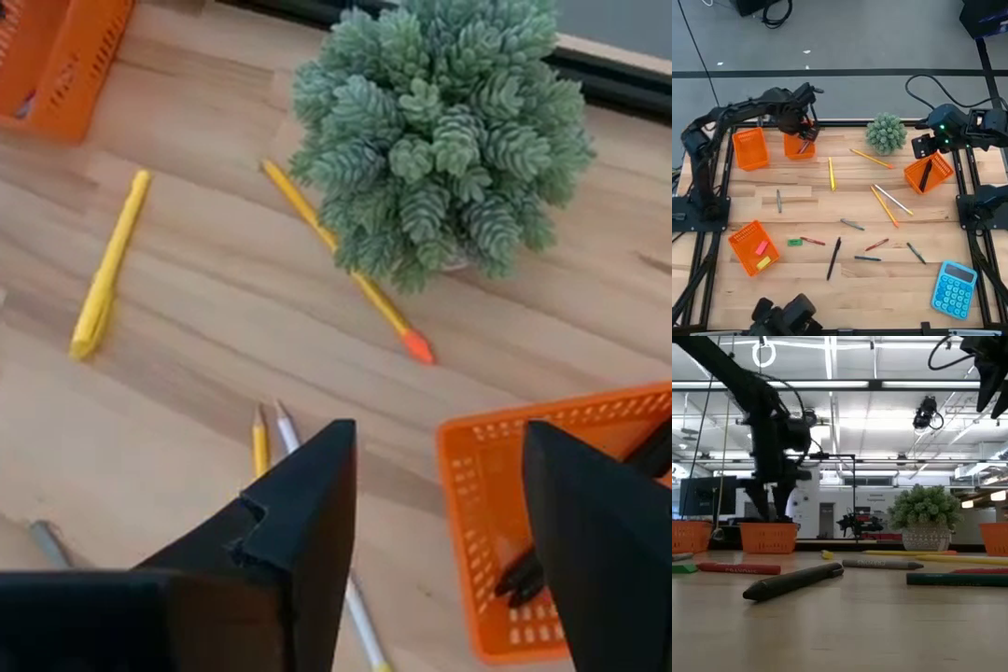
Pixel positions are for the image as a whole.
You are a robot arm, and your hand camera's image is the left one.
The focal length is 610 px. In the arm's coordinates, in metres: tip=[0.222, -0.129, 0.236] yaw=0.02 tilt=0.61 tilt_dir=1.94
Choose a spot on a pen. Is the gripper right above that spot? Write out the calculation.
Pen: at (663, 445)
Spot straight below the gripper: (511, 461)
Error right in the picture: about 0.080 m
Error up in the picture: about 0.007 m
Picture right, in the arm's axes = (cos(yaw), sin(yaw)) = (cos(0.02), sin(0.02)) = (1.000, 0.020)
Picture up, in the arm's axes = (-sin(yaw), cos(yaw)) = (-0.020, 1.000)
Move = error right * picture right + error up * picture up = 0.080 * (1.000, 0.020) + 0.007 * (-0.020, 1.000) = (0.080, 0.009) m
Goal = tip + move = (0.222, -0.129) + (0.080, 0.009) = (0.302, -0.120) m
Length of the move = sqrt(0.080^2 + 0.009^2) = 0.081 m
Lined up (within 0.02 m)? 0.081 >= 0.02, so no
